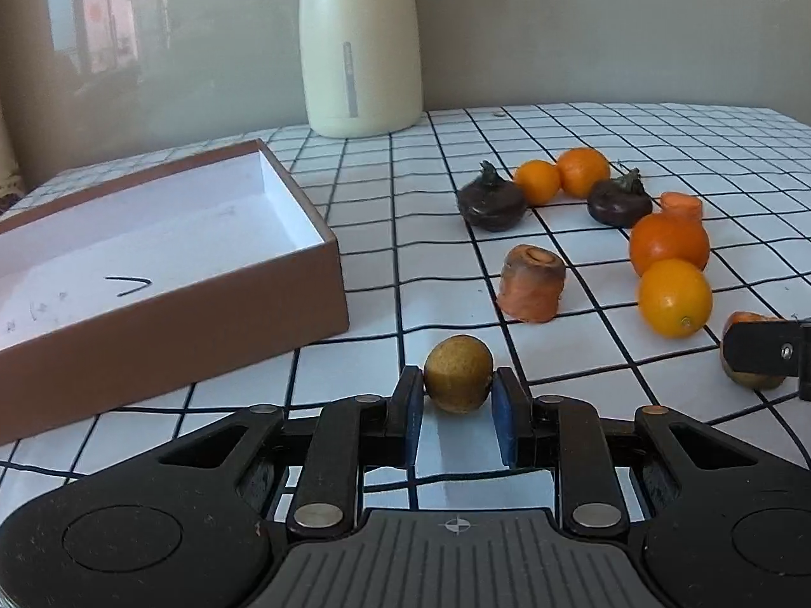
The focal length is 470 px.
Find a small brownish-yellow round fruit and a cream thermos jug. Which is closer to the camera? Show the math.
Small brownish-yellow round fruit: pixel (459, 374), depth ≈ 14.1 cm
Cream thermos jug: pixel (361, 23), depth ≈ 42.8 cm
Comparison: 14.1 < 42.8
Answer: small brownish-yellow round fruit
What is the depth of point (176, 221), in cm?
32.0
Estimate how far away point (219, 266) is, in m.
0.264
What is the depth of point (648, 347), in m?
0.195
